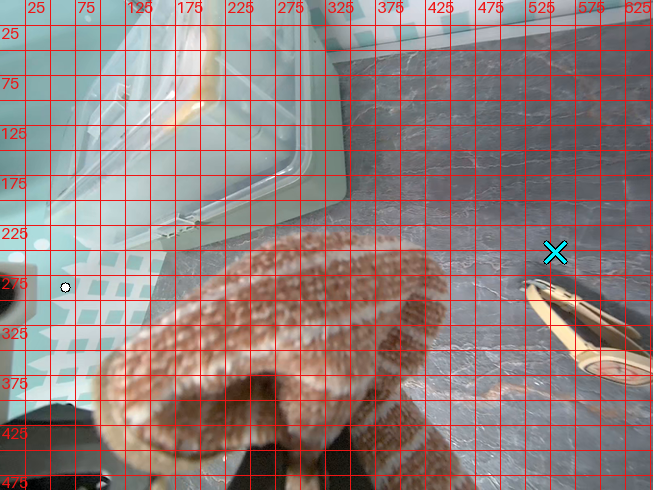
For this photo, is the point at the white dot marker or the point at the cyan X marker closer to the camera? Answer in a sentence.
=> Looking at the point at the white dot marker and the point at the cyan X marker, the camera sits closer to the point at the cyan X marker.
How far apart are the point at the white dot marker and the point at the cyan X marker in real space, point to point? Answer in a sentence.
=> Taking depth into account, the point at the white dot marker and the point at the cyan X marker are 29.1 inches apart.
